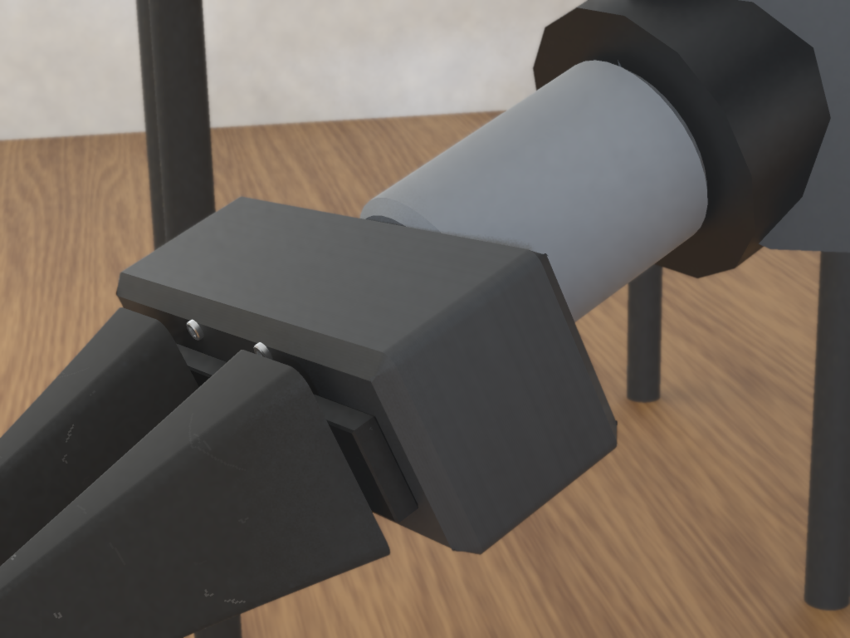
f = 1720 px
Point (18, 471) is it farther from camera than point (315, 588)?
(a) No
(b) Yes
a
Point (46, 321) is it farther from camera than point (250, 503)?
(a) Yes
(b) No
a
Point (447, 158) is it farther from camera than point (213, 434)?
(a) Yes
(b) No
a
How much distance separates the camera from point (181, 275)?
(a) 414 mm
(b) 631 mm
a
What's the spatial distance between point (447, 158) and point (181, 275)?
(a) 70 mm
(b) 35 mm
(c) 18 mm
a
